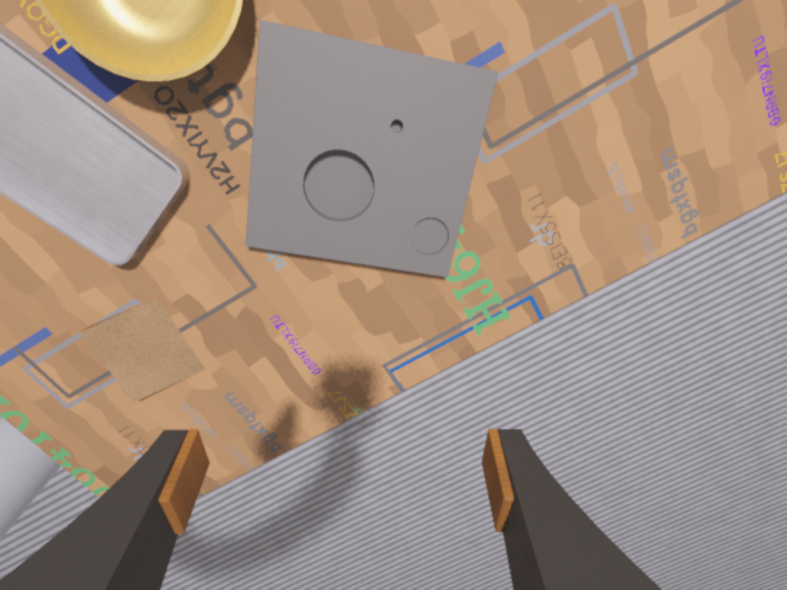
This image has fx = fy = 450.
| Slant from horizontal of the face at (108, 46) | 55 degrees |
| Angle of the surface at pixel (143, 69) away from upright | 26 degrees |
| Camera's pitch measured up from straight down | 24 degrees |
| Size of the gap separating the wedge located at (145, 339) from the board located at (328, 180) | 81 millimeters |
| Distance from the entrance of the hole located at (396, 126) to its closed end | 6 millimeters |
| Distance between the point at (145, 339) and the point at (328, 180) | 183 millimeters |
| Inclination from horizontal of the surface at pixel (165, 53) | 43 degrees |
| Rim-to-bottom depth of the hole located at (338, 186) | 9 millimeters |
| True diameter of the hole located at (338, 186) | 47 millimeters |
